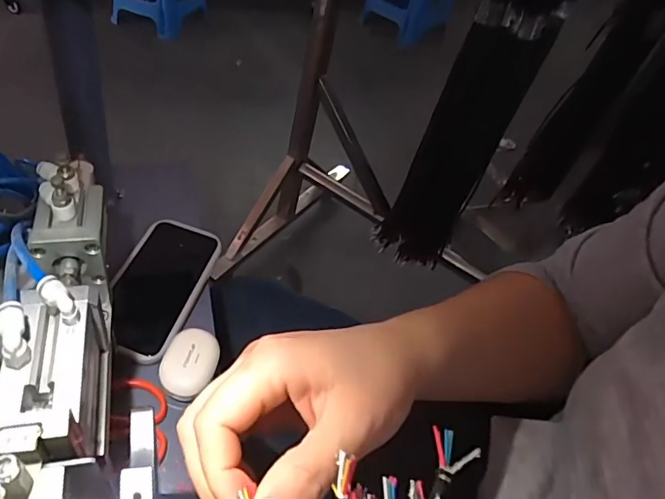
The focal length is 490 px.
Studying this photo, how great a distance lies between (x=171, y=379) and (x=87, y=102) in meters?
0.280

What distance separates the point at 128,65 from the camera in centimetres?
168.1

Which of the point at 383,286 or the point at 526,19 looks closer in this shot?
the point at 526,19

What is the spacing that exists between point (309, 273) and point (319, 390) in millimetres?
1220

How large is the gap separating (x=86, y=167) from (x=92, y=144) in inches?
5.57

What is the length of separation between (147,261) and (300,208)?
0.737 meters

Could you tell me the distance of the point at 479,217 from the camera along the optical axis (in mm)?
1376

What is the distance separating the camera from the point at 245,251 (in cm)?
123.2

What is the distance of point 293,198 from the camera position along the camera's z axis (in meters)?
1.321

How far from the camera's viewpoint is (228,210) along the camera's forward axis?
1.404 metres

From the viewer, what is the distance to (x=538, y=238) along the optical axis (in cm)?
123.7

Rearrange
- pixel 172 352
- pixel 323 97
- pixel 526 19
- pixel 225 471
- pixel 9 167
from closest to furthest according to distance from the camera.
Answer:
pixel 225 471 < pixel 9 167 < pixel 172 352 < pixel 526 19 < pixel 323 97

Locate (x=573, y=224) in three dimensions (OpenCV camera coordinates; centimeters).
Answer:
(51.5, -6.3, 119.3)

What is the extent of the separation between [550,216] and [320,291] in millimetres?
610

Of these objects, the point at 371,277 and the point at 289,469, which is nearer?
the point at 289,469

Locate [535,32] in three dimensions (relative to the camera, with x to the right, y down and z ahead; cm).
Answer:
(27.7, -30.6, 71.3)

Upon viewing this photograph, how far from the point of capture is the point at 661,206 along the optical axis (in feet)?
0.975

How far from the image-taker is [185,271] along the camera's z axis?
2.520ft

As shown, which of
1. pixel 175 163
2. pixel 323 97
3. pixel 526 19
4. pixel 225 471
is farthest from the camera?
pixel 175 163

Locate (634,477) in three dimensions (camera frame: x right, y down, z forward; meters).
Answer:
(0.115, 0.088, 0.231)

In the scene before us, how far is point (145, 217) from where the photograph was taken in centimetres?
127.8

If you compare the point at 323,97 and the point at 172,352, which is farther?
the point at 323,97

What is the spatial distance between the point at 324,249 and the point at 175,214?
44.3 cm
